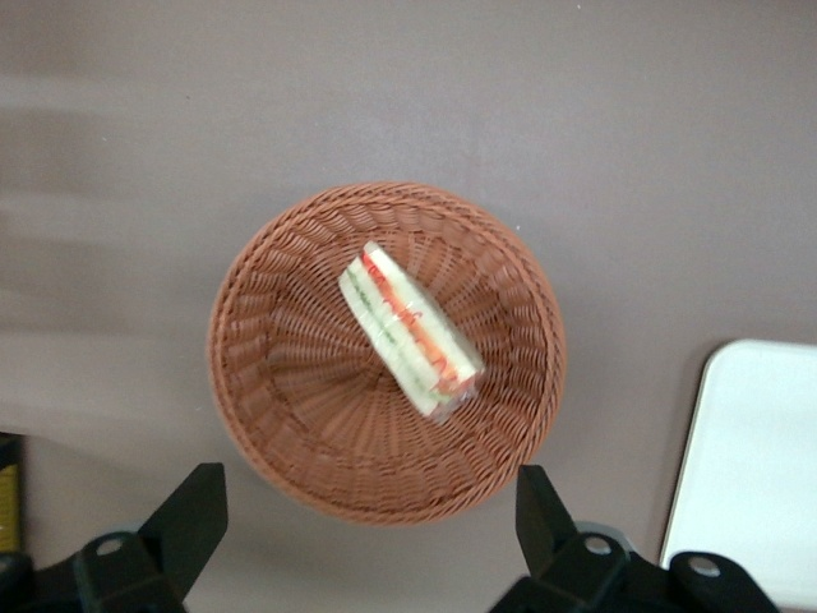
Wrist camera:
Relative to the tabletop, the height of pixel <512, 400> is 1.0 inches.
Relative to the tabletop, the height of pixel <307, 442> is 0.6 inches.
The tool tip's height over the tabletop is 11.5 inches.
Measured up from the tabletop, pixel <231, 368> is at 1.6 inches.
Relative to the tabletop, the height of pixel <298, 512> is 0.0 inches.
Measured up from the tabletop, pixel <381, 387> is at 0.6 inches.
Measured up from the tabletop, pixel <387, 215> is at 1.4 inches.
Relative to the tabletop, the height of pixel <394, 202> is 2.2 inches.
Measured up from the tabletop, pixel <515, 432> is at 1.7 inches.
